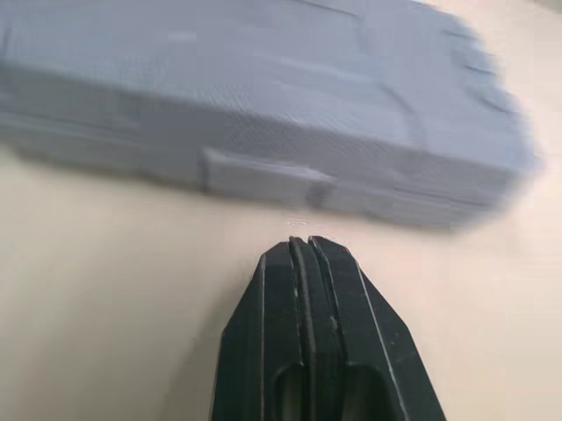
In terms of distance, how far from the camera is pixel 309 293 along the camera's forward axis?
6.5 cm

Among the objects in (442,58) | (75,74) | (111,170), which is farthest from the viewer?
(442,58)

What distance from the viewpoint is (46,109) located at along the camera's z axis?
93 mm

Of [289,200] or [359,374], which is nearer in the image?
[359,374]

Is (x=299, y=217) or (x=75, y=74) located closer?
(x=75, y=74)

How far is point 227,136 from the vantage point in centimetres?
9.4

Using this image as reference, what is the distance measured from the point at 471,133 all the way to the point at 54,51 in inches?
4.74

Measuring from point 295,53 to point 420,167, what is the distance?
0.173 feet

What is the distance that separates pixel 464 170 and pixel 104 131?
0.106 meters

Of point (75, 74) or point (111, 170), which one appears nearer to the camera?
point (75, 74)

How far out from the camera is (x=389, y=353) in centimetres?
5.7

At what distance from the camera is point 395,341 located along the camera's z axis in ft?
0.195

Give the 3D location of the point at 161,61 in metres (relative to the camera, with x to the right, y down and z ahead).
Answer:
(-0.032, -0.040, 0.092)

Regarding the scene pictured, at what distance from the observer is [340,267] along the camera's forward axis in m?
0.072

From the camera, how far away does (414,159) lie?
100mm

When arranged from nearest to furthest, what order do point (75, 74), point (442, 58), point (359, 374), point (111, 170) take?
point (359, 374) < point (75, 74) < point (111, 170) < point (442, 58)

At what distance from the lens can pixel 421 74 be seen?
121mm

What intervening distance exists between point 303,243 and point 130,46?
0.231 ft

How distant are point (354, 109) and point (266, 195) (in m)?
0.038

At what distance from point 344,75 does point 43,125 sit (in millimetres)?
89

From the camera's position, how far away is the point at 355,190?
112 millimetres

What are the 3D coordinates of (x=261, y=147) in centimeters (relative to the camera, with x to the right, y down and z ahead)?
(-0.6, -1.8, 9.7)

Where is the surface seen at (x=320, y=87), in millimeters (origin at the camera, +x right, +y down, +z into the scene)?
(12, -36, 101)
